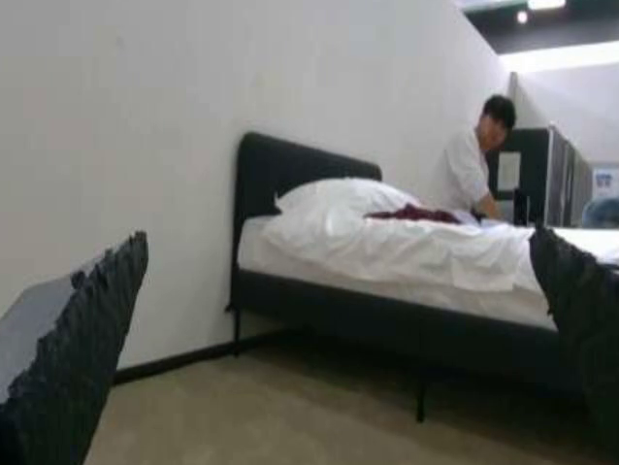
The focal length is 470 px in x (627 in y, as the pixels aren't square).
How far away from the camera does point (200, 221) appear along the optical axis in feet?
7.029

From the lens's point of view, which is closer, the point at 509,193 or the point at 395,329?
the point at 395,329

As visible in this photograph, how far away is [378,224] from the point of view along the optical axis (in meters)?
1.923

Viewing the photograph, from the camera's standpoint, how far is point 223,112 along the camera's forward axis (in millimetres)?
2203

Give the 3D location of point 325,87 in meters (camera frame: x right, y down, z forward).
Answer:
(0.097, -0.642, 2.831)

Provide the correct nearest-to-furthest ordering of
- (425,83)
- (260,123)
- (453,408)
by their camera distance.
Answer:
(453,408)
(260,123)
(425,83)

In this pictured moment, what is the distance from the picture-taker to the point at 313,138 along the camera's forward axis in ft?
9.116

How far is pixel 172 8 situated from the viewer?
194.0cm

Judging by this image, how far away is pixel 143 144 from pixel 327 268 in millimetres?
832

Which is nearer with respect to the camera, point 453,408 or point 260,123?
point 453,408

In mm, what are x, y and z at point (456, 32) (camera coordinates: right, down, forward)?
(1345, -1368, 4367)

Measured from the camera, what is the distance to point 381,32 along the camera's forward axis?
330.2 centimetres

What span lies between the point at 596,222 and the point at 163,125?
170.3 centimetres

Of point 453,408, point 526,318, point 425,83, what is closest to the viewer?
point 526,318

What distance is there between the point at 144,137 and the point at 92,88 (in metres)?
0.241

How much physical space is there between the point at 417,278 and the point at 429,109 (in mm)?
2564

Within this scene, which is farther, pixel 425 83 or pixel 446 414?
pixel 425 83

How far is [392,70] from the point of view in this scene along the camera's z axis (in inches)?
137.22

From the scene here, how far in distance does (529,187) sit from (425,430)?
3.492 m

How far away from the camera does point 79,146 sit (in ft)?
5.488

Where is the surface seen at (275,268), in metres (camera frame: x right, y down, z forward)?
(-0.156, 0.125, 2.168)

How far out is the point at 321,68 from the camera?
109.74 inches

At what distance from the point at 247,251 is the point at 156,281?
46.6 cm
